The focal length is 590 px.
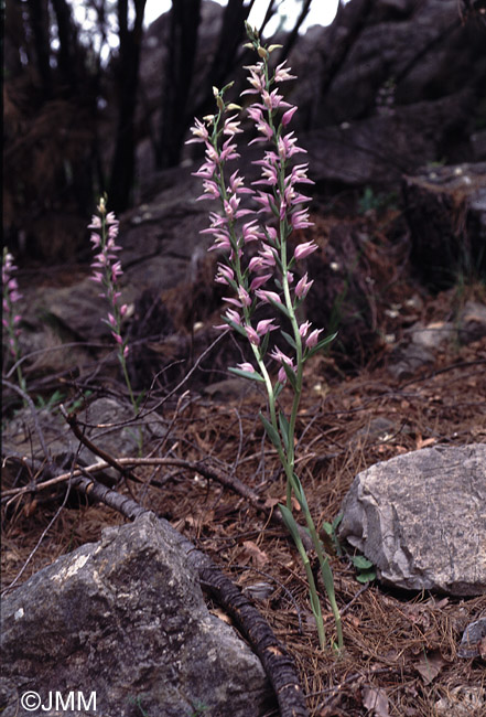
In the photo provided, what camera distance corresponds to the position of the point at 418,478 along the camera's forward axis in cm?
218

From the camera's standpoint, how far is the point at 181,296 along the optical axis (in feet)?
15.4

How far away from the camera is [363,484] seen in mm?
2172

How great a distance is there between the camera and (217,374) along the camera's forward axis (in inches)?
156

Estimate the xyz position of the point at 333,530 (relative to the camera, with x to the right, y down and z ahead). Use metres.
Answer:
(0.34, 0.64, 2.23)

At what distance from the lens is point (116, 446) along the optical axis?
3.20 m

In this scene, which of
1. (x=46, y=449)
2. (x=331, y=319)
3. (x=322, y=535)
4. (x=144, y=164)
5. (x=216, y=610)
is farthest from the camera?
(x=144, y=164)

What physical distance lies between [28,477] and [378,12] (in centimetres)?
950

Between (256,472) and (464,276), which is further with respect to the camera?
(464,276)

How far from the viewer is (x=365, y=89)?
7727 millimetres

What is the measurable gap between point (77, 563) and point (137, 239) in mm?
4555

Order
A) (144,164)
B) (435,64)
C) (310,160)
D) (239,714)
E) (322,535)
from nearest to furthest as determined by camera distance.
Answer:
1. (239,714)
2. (322,535)
3. (310,160)
4. (435,64)
5. (144,164)

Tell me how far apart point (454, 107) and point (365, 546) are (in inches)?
220

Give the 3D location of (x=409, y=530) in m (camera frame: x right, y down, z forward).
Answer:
(0.56, 0.58, 2.01)

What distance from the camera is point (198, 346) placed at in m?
4.07

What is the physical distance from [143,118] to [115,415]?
5595 millimetres

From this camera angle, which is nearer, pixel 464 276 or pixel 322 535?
pixel 322 535

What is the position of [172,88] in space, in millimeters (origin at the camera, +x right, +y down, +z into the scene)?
(-771, -2946, 6500)

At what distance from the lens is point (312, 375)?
3.80 metres

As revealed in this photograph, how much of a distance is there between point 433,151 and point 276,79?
4.93 m

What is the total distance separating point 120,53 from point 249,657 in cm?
592

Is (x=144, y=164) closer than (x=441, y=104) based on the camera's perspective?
No

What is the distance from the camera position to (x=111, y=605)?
1664 mm
